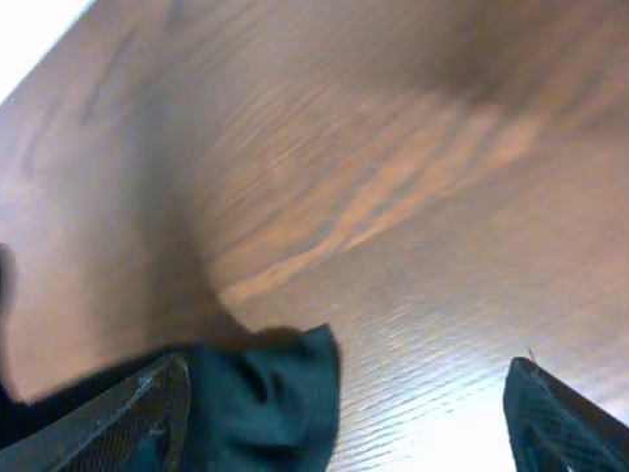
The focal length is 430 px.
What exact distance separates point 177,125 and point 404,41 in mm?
205

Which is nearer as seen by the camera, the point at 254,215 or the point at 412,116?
the point at 412,116

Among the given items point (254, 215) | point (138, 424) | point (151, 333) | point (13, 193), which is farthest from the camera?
point (13, 193)

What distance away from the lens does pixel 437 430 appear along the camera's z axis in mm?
266

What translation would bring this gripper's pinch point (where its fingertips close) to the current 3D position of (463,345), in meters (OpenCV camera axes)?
(0.086, 0.034, 0.166)

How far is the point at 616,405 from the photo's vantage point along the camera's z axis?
221 millimetres

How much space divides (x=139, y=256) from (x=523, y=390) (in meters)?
0.368

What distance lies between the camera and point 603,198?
0.227 meters

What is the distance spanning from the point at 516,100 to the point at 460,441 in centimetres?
21.4

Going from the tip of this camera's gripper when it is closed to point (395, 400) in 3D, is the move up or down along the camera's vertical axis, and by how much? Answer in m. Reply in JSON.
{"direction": "down", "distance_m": 0.075}

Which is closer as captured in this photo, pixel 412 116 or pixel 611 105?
pixel 611 105

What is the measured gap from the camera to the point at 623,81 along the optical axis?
0.734 ft

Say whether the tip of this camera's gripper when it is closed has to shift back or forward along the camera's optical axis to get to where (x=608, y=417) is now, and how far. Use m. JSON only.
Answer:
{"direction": "back", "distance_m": 0.031}

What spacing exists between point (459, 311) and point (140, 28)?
374 mm

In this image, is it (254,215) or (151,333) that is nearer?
(254,215)

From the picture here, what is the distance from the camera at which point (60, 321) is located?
440 mm

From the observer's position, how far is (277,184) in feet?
1.076

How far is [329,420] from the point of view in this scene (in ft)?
0.985

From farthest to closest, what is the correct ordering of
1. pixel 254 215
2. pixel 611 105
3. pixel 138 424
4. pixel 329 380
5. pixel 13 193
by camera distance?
pixel 13 193, pixel 254 215, pixel 329 380, pixel 611 105, pixel 138 424

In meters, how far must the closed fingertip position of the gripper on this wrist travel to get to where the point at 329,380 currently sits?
0.218

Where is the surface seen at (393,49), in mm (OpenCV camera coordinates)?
(55, -129, 288)

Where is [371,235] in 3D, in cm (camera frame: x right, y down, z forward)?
(4.0, 0.0, 29.1)

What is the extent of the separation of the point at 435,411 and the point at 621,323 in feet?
0.397

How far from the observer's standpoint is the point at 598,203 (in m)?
0.228

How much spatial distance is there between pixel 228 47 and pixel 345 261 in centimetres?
20.4

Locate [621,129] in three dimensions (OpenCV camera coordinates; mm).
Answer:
(172, -60, 223)

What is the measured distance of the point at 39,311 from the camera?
45.7cm
